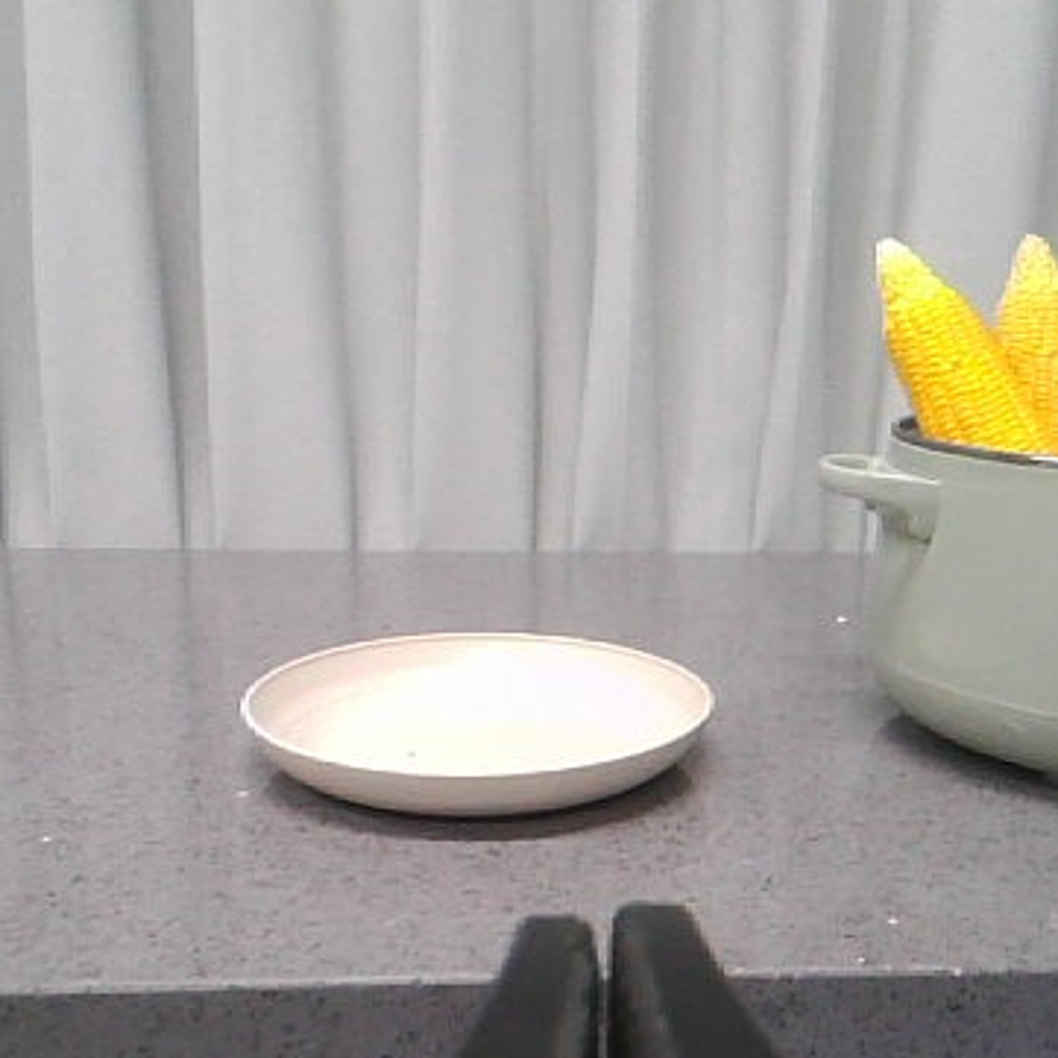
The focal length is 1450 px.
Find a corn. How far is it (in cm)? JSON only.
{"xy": [959, 379], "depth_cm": 62.9}
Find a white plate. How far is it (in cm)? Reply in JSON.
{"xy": [432, 725], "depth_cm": 63.0}
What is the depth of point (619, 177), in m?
0.97
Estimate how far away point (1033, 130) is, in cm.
98.2
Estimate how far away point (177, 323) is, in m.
1.00
